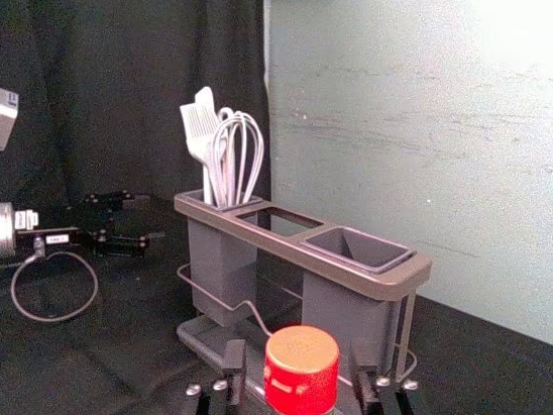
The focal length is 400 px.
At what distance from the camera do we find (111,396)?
35.1 centimetres

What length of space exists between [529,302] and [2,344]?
0.806 meters

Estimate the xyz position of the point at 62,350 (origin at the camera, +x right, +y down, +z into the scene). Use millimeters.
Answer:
(-222, 149, 405)

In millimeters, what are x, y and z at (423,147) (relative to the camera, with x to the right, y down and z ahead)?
(286, -116, 777)

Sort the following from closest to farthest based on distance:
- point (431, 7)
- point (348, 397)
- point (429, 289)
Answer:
point (348, 397), point (431, 7), point (429, 289)

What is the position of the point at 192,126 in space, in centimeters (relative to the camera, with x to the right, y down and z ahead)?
(-7.5, -7.2, 35.1)

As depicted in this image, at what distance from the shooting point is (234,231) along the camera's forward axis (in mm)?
317

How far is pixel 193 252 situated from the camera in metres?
0.391

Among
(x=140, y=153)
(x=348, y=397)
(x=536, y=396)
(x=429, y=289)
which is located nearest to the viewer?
(x=348, y=397)

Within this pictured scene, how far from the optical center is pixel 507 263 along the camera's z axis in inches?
28.58

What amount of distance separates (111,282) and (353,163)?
0.567m

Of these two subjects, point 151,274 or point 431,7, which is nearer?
point 151,274

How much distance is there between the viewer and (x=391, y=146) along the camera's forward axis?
32.34 inches

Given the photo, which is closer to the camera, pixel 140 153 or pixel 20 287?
pixel 20 287

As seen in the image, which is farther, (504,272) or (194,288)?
(504,272)

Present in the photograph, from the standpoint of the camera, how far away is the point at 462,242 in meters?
0.771

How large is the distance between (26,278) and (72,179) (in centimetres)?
35.6

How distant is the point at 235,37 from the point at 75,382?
795 millimetres

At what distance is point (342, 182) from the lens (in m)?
0.921

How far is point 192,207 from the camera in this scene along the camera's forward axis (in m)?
0.355

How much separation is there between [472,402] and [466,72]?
1.815ft

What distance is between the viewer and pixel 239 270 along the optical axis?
0.373 m
